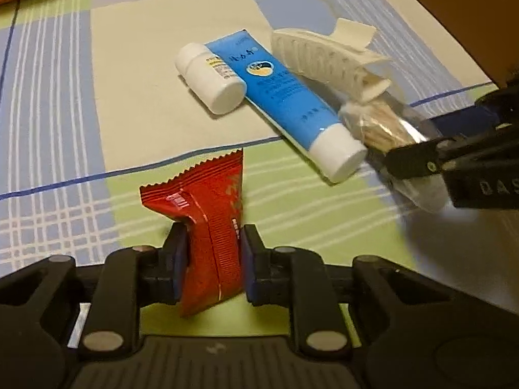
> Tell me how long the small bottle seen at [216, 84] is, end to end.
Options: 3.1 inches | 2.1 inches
2.1 inches
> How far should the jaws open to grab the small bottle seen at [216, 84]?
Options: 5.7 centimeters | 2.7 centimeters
2.7 centimeters
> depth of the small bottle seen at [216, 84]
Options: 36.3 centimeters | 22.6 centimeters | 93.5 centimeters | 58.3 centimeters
22.6 centimeters
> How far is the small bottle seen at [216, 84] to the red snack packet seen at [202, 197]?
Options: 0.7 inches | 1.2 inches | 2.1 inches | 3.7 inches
3.7 inches
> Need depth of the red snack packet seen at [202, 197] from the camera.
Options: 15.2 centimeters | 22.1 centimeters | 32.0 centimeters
15.2 centimeters
